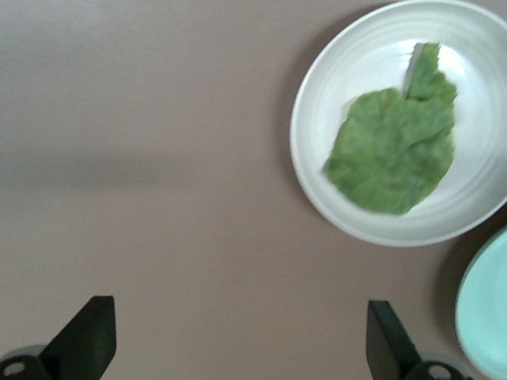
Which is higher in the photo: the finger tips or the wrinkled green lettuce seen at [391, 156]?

the wrinkled green lettuce seen at [391, 156]

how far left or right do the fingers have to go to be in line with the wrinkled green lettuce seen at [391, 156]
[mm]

right: 110 millimeters

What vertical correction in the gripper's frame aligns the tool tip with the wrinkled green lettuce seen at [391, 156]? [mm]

up: 48 millimeters

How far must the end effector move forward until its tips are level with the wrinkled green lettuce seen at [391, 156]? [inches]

7.4 inches

